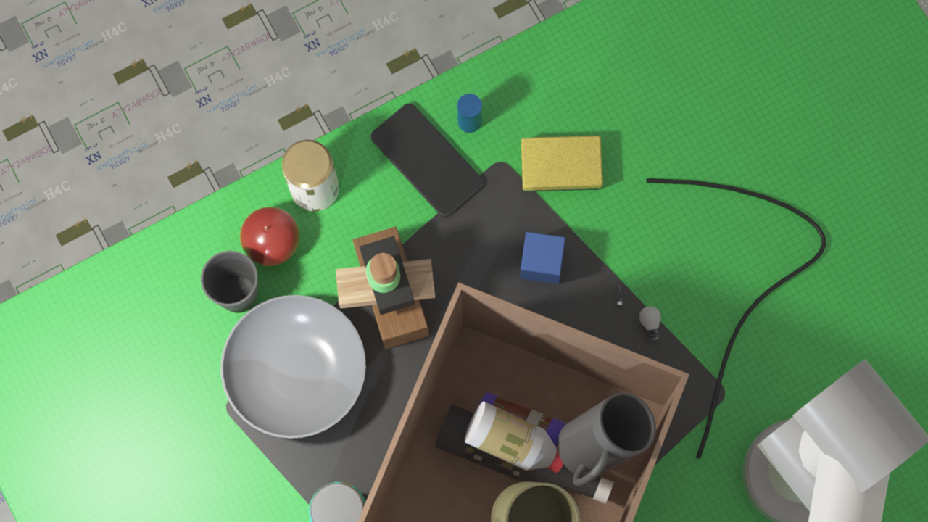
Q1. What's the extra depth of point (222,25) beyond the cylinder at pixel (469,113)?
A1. 0.90 m

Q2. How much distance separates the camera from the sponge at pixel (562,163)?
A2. 2.41 m

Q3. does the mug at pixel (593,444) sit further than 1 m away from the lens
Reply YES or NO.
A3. YES

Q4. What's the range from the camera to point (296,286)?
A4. 2.40 m

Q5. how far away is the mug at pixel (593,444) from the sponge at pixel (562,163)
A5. 0.45 m

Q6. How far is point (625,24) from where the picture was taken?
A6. 2.48 m

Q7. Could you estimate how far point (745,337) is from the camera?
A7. 2.38 m

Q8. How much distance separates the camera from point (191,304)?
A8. 2.39 m

